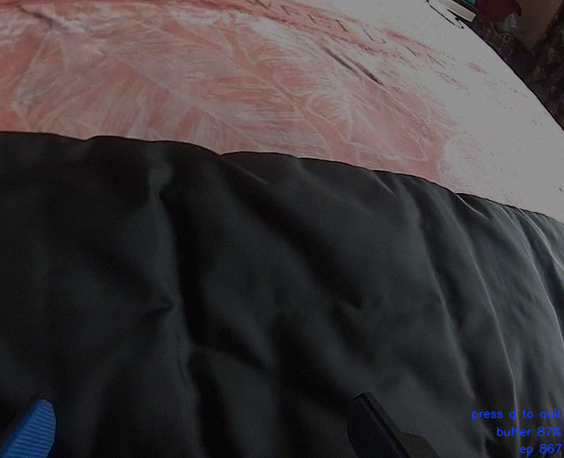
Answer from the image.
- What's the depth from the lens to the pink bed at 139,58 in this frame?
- 27.4 centimetres.
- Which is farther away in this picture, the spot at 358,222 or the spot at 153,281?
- The spot at 358,222.
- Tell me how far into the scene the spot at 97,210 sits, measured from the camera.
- 13.2 centimetres.
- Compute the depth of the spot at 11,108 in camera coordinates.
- 20.3 centimetres.
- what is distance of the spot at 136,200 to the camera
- 14.1 centimetres.
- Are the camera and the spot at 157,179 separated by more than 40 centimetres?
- No.
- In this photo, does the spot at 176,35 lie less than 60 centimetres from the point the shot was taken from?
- Yes.
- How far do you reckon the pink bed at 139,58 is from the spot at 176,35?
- 6.0 centimetres.
